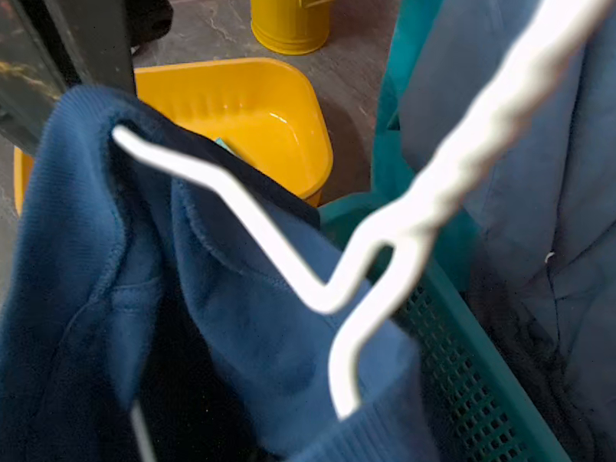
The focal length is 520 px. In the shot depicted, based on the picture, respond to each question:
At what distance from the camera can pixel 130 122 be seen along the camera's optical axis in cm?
13.8

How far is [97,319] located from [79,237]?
25mm

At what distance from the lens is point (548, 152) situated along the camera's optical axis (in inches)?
11.17

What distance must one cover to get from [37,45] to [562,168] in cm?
26.2

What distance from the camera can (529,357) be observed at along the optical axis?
41.0 cm

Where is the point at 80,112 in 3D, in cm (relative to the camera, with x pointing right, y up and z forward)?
(-5.1, 2.6, 13.7)

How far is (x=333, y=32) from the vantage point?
648 millimetres

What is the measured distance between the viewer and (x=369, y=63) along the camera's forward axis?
624mm

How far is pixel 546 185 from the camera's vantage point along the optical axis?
297 millimetres

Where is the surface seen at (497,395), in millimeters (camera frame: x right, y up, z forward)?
(133, -107, 340)

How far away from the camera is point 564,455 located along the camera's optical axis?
1.019 ft

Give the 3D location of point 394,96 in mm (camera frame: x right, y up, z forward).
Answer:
(87, 121, 492)

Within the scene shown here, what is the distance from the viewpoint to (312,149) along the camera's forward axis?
20.40 inches

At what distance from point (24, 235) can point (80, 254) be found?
0.044ft

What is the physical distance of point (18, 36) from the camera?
0.152 meters
